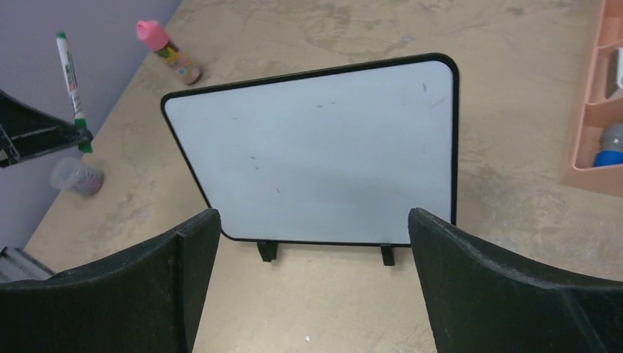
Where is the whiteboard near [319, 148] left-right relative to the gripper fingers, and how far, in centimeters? 0.3 centimeters right
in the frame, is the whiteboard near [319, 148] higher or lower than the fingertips higher
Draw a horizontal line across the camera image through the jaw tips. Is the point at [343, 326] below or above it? below
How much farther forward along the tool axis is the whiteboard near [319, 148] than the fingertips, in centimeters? about 14.5 centimeters
